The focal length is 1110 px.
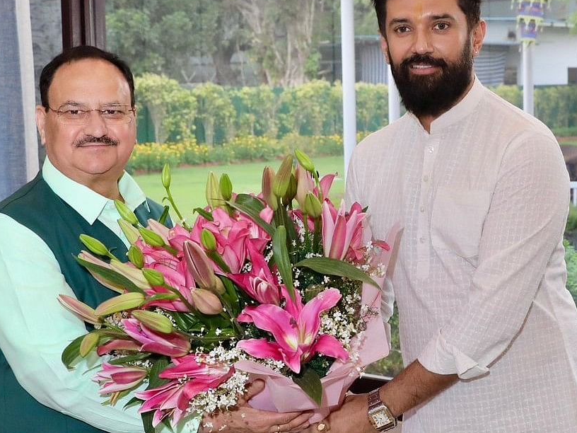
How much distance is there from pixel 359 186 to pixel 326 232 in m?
0.49

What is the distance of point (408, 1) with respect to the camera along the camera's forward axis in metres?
1.86

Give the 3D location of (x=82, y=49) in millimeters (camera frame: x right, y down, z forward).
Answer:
(-350, -284, 1897)

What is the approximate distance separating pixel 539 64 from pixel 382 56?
53 centimetres

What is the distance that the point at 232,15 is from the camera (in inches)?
156

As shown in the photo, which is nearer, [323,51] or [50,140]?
[50,140]

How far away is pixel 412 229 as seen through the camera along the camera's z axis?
1846 millimetres

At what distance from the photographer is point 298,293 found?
1.43 meters

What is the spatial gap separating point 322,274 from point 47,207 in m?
0.50

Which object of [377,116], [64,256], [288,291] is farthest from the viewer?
[377,116]

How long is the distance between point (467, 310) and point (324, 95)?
2151 mm

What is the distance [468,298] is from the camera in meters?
1.74

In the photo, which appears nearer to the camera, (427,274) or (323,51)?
(427,274)

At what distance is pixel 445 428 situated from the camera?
5.93 feet

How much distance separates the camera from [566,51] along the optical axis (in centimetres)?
336

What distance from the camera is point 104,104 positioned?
1.85 metres

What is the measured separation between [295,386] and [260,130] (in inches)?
96.8

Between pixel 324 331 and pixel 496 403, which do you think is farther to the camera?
pixel 496 403

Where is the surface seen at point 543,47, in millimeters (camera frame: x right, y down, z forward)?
(783, -520, 3383)

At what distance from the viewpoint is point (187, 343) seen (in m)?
1.48

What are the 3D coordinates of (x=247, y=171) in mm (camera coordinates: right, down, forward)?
(-142, -157, 3879)

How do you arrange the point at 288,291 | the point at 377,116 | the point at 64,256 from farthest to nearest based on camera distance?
the point at 377,116 > the point at 64,256 > the point at 288,291

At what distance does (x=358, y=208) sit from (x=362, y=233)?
37 mm
